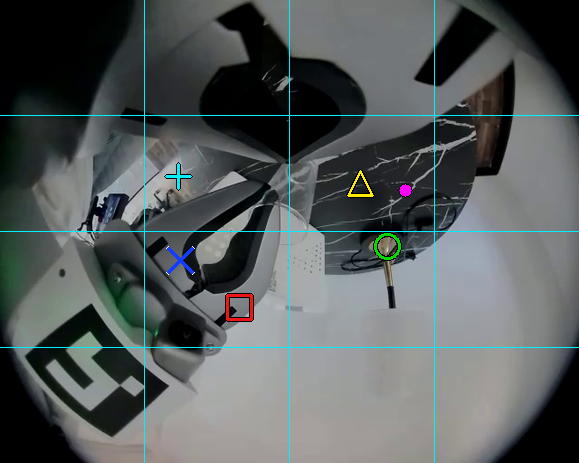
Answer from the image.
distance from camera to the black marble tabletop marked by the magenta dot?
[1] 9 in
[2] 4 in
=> 1
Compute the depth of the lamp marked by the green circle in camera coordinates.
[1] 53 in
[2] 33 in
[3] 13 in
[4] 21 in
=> 3
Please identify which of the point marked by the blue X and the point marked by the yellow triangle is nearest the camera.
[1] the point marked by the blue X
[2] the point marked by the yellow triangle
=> 1
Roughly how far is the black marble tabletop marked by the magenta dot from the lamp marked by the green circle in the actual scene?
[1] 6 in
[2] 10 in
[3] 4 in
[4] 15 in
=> 1
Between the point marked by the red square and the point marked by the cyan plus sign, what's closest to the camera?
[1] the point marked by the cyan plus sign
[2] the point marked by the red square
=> 2
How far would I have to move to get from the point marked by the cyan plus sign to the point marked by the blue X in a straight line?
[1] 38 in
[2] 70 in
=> 2
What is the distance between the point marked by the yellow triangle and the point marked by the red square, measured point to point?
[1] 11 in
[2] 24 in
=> 1
